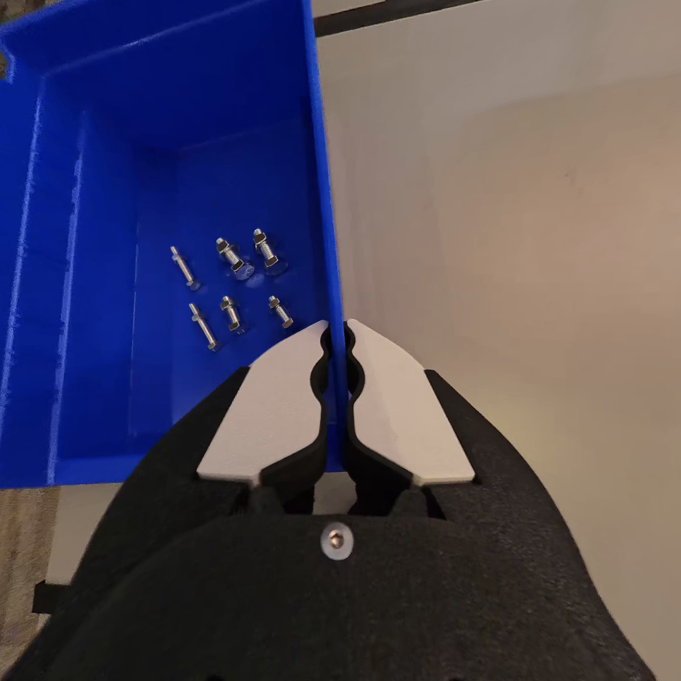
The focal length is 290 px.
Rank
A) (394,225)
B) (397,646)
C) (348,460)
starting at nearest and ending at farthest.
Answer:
(397,646), (348,460), (394,225)

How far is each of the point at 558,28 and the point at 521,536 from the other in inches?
13.74

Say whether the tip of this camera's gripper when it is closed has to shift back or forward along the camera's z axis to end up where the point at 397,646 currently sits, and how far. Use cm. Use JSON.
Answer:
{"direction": "back", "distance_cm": 10.6}

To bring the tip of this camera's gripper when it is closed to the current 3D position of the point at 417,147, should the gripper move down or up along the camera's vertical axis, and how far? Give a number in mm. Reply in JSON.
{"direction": "up", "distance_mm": 145}

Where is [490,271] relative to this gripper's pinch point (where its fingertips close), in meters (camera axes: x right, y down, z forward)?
(0.106, -0.040, 0.056)

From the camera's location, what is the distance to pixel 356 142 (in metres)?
0.238

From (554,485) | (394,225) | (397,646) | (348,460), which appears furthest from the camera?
(394,225)

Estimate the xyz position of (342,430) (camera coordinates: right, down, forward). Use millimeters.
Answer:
(1, 37, 119)

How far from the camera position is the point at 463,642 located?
0.129 feet

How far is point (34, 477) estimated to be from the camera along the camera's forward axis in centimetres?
17.4

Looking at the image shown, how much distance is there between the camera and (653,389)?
0.170 m

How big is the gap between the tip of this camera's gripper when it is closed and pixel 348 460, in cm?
7.7

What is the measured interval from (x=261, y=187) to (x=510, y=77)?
21.4cm

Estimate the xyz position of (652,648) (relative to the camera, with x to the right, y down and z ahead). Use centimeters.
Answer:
(16.5, 16.3, 15.1)

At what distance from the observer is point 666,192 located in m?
0.186

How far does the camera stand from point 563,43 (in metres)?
0.217

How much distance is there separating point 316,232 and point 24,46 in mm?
220

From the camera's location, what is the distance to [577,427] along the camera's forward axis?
175 mm

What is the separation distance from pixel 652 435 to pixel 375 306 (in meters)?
0.181

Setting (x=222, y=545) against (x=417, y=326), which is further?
(x=417, y=326)

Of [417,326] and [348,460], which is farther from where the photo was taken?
[417,326]

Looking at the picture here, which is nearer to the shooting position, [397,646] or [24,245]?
[397,646]

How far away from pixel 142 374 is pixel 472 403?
25.7 cm

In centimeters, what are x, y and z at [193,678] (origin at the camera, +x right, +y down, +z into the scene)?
(-1.9, 4.3, 3.6)

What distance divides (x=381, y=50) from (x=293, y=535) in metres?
0.352

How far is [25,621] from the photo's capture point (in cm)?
103.7

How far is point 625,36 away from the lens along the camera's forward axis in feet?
0.684
